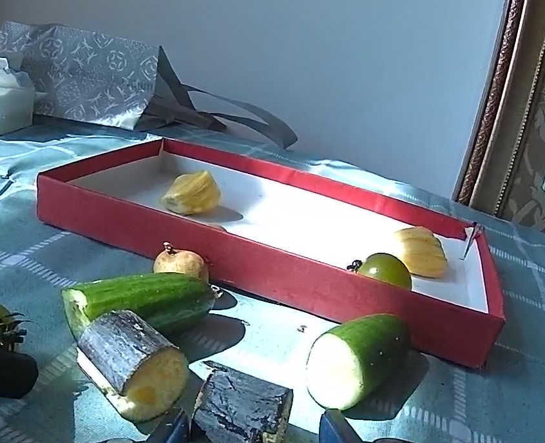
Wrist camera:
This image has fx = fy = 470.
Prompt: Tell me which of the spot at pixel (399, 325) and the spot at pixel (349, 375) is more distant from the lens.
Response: the spot at pixel (399, 325)

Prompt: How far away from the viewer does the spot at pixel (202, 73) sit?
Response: roughly 86.2 cm

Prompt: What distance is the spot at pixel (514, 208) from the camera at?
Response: roughly 68.5 cm

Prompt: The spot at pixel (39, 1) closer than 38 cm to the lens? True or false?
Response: false

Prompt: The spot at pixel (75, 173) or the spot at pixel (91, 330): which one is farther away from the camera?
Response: the spot at pixel (75, 173)

